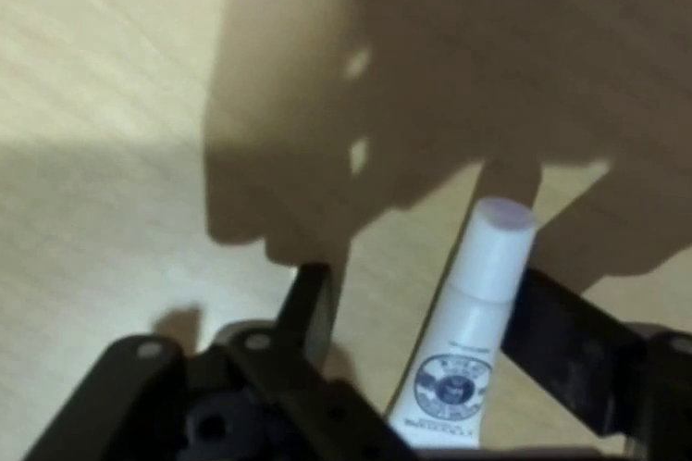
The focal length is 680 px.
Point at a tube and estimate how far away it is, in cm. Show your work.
Position in the image: (469, 329)
Endpoints: (429, 314), (505, 335)
Size in the image = sqrt((505 - 429)**2 + (335 - 314)**2) = 79 px
Physical size ~ 1.7 cm
Distance = focal length * physical size / size in the image = 680 * 1.7 / 79 = 14.6 cm
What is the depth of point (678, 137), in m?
0.149
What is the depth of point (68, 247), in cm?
16.2
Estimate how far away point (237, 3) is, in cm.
14.2
